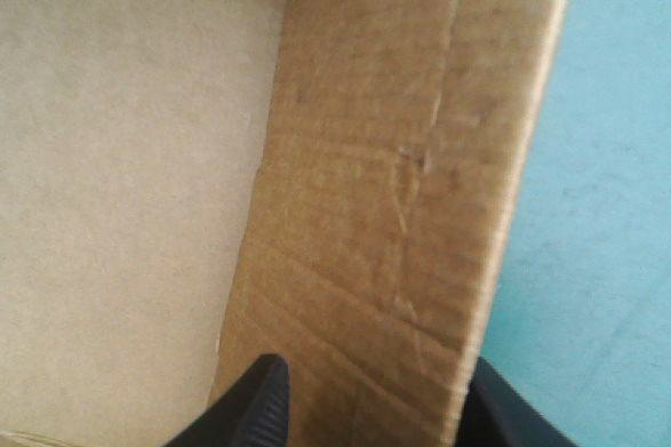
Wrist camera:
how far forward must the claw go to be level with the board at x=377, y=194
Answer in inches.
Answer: roughly 0.5 inches
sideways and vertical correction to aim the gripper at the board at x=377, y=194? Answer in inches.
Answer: right: 0.1 inches, then up: 1.7 inches
